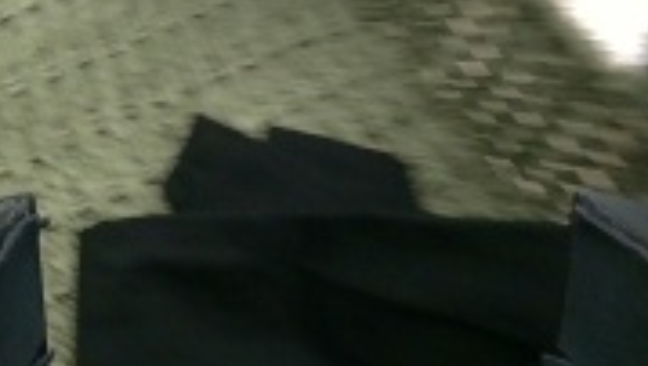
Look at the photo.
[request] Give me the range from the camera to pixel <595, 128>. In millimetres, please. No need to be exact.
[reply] 206
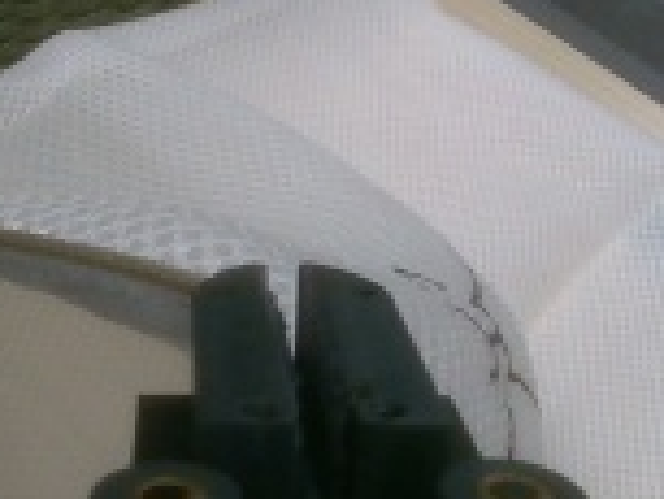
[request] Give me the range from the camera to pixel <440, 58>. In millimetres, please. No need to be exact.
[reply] 430
